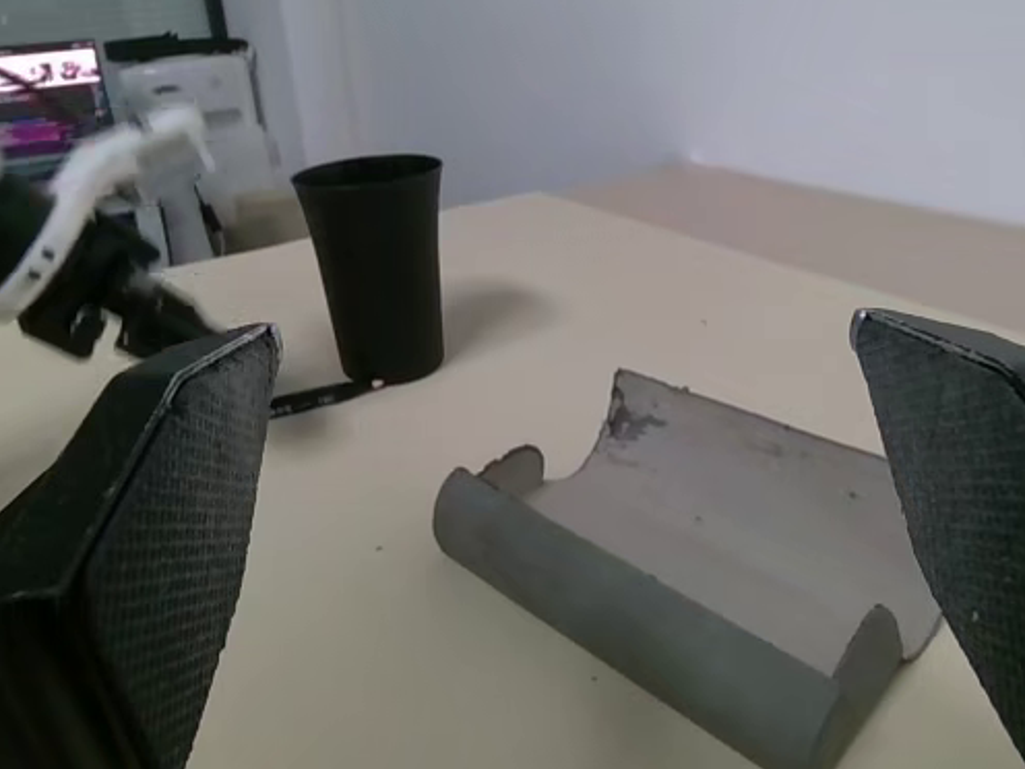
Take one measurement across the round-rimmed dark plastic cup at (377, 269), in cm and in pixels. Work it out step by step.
True size ≈ 6.4 cm
Opposite edges: (322, 270), (440, 269)
Size in pixels = √((440 - 322)² + (270 - 269)²) = 118 px
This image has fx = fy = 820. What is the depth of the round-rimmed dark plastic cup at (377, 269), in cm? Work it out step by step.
Distance = focal length × true size / size in pixels = 820 × 6.4 / 118 = 44.5 cm
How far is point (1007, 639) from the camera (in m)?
0.07
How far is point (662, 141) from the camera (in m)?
0.87
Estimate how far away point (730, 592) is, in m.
0.27
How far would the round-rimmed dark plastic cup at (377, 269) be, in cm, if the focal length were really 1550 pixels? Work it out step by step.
Distance = focal length × true size / size in pixels = 1550 × 6.4 / 118 = 84.1 cm
